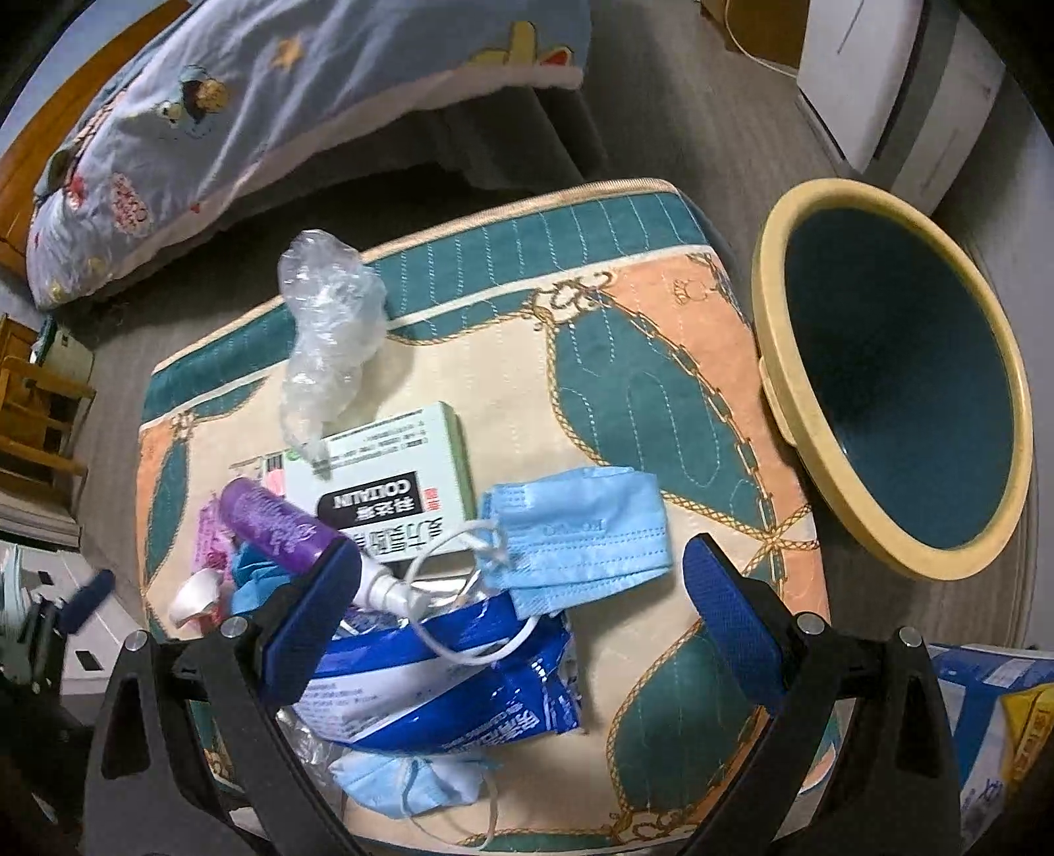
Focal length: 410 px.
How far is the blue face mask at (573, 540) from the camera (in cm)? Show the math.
Real size ≈ 5.0 cm
Endpoints: (559, 473), (586, 603)
Size in pixels = √((586 − 559)² + (603 − 473)²) = 133 px
Depth = focal length × real size / size in pixels = 410 × 5.0 / 133 = 15.4 cm
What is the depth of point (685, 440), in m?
0.183
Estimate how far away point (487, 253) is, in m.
0.233
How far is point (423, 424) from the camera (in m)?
0.189
